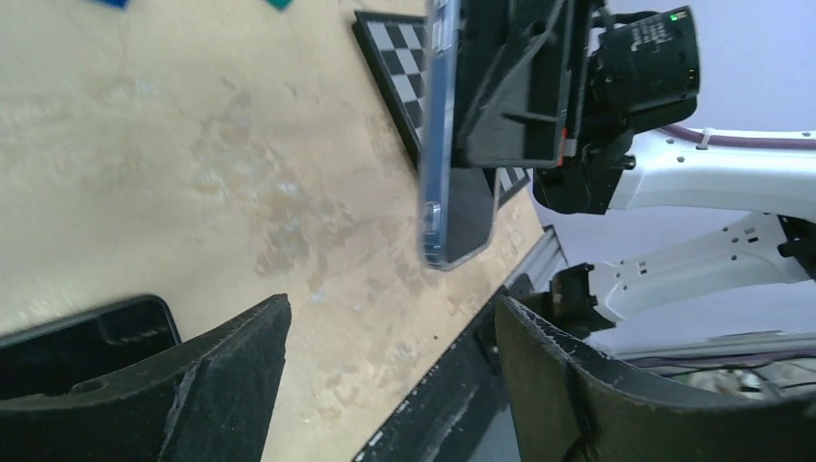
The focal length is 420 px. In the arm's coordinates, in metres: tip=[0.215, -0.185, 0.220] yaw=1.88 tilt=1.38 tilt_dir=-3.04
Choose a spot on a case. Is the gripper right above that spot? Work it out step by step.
Case: at (447, 144)
Spot straight below the gripper: (173, 360)
Error right in the picture: about -0.002 m
Error up in the picture: about 0.052 m
Picture right, in the arm's axes = (cos(yaw), sin(yaw)) = (cos(1.88), sin(1.88)) = (-0.304, 0.953)
Picture up, in the arm's axes = (-sin(yaw), cos(yaw)) = (-0.953, -0.304)
Move = error right * picture right + error up * picture up = -0.002 * (-0.304, 0.953) + 0.052 * (-0.953, -0.304) = (-0.049, -0.018) m
New position = tip + move = (0.215, -0.185) + (-0.049, -0.018) = (0.166, -0.203) m
Distance to move = sqrt((-0.049)^2 + (-0.018)^2) = 0.052 m
Lined up (within 0.02 m)? 0.052 >= 0.02, so no
